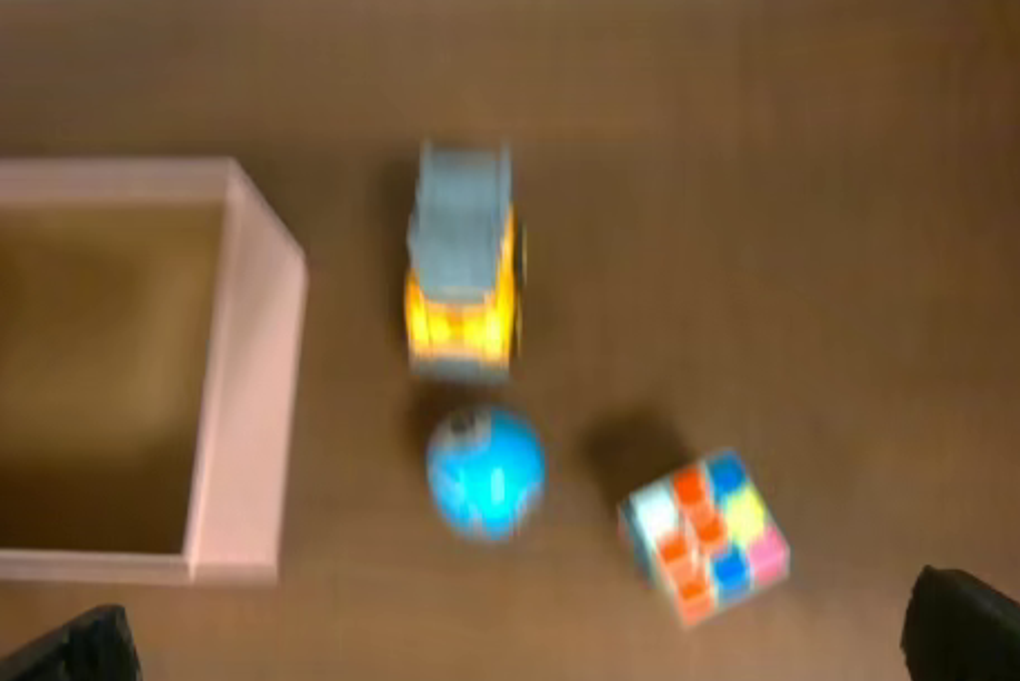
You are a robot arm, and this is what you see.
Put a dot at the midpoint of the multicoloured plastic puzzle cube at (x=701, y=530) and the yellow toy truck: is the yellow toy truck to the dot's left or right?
left
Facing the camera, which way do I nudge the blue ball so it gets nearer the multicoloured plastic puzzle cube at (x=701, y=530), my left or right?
left
